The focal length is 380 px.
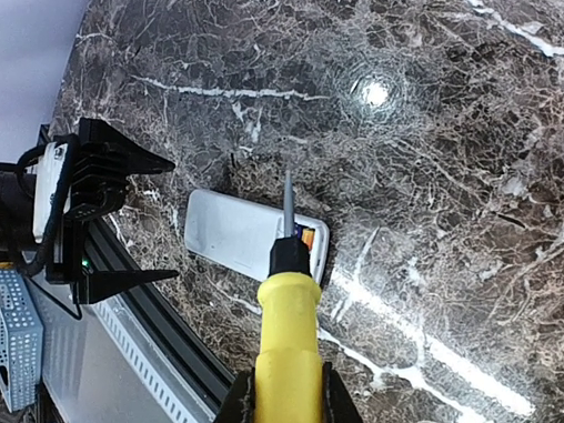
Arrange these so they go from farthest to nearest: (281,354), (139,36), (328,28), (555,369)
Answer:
(139,36) > (328,28) > (555,369) > (281,354)

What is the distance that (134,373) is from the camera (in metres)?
0.412

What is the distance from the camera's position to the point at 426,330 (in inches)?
8.51

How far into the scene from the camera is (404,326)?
225 mm

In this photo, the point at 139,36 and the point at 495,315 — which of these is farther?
the point at 139,36

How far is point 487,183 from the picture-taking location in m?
0.195

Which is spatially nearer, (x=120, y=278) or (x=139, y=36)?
(x=120, y=278)

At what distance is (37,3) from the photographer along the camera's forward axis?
494 millimetres

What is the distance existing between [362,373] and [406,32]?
230mm

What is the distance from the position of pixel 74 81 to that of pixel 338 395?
2.052 ft

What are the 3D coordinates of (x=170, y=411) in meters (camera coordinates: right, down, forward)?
(-0.124, 0.223, 0.372)

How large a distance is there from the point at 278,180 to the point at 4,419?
3.334 meters

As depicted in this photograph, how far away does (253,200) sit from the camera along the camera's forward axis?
298 millimetres

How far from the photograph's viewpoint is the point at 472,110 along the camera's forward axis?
0.198m

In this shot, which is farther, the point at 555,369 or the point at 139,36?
the point at 139,36

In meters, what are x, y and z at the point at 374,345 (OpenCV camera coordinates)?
(0.061, 0.089, 0.237)

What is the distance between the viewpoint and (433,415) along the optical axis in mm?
210

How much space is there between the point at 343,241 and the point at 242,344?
0.432 ft

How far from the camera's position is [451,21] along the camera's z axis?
0.660 ft

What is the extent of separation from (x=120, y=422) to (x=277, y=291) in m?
0.494

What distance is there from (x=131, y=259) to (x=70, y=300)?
213mm

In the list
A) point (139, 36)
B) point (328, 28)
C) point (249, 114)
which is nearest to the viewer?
point (328, 28)

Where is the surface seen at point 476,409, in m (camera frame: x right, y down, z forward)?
(0.120, 0.124, 0.194)
